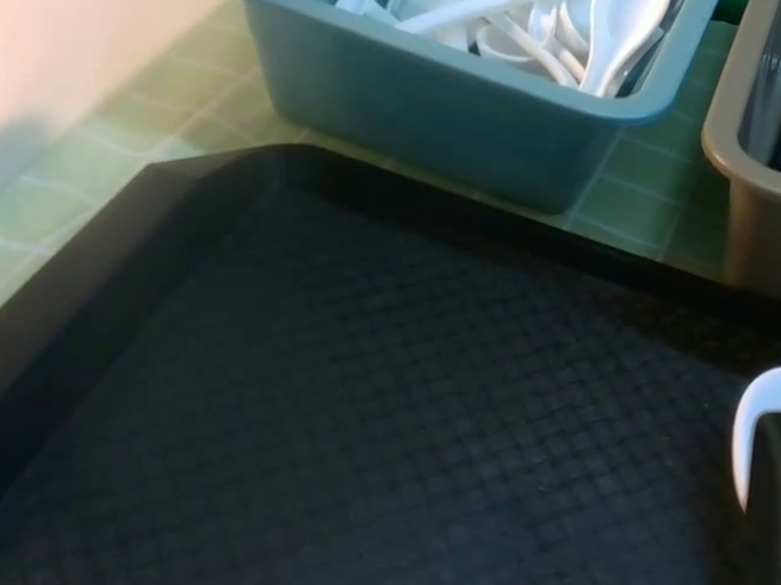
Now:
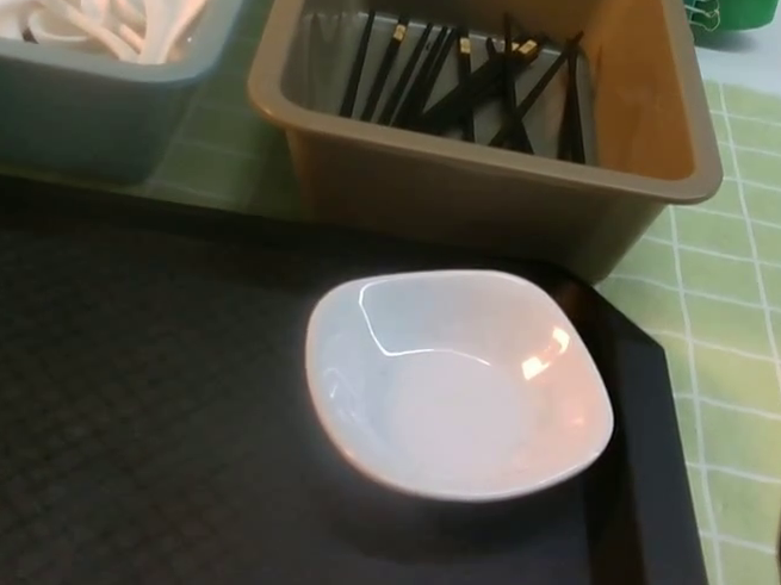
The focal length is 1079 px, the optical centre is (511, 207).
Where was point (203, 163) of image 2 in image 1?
[622, 201]
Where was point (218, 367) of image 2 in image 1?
[629, 430]
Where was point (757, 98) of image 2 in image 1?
out of view
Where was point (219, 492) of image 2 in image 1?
[623, 576]
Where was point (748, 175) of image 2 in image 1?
out of view
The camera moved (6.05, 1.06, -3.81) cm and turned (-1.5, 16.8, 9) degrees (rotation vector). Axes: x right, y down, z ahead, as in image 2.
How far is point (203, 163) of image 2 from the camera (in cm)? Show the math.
In image 1: (622, 201)
Lens distortion: small
Corrected for the turn = (622, 201) rotated by (1.5, -16.8, -9) degrees = (299, 180)
Disparity in x = 299 - 203 = 96 px
Pixels from centre = 299 - 511 = -212 px
Depth = (focal length * move right - pixels from centre * move ahead) / disparity = (1079 * 6.05 - (-212) * (-3.81)) / 96 = (6527.95 - 807.72) / 96 = 5720.23 / 96 = 59.6 cm
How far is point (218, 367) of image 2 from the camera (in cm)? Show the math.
In image 1: (629, 430)
Lens distortion: small
Corrected for the turn = (629, 430) rotated by (1.5, -16.8, -9) degrees = (343, 406)
Disparity in x = 343 - 218 = 125 px
Pixels from centre = 343 - 511 = -168 px
Depth = (focal length * move right - pixels from centre * move ahead) / disparity = (1079 * 6.05 - (-168) * (-3.81)) / 125 = (6527.95 - 640.08) / 125 = 5887.87 / 125 = 47.1 cm
